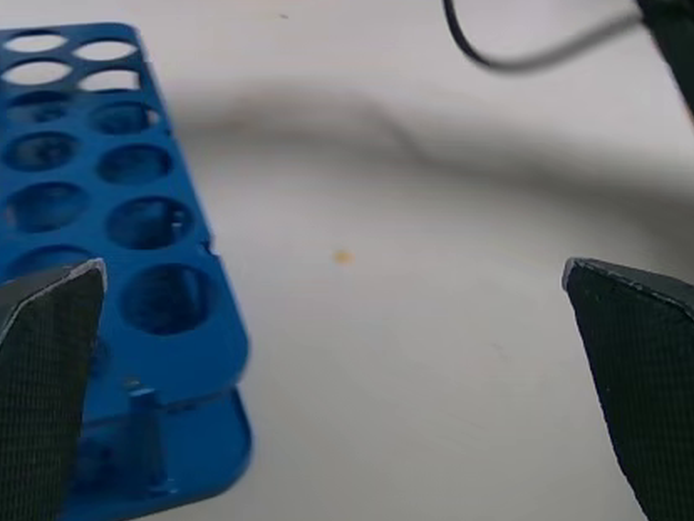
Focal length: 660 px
Operator: Measure the surface at <284, 411> to the surface at <634, 248>, straight line. (in cm) Roughly is fine. Say it as you would aloud.
Robot: Seventeen centimetres.
Operator: Need to know the nearer one: the surface at <284, 411> or the surface at <361, 148>.
Robot: The surface at <284, 411>.
Operator: How much distance separates the camera from the surface at <626, 402>, in cm? Roughly is fine. Say it as you would aloud.
Robot: Nine centimetres.
Operator: Say which is nearer to the lens: the surface at <89, 180> or the surface at <66, 111>.
Robot: The surface at <89, 180>.
Operator: Distance of the surface at <634, 248> from camera < 48 centimetres? (yes/no)
Robot: Yes.
Operator: What is the Euclidean distance between the surface at <361, 148> and the surface at <89, 180>, in cm? Roughly is fine. Say it as you would aloud.
Robot: Fifteen centimetres.
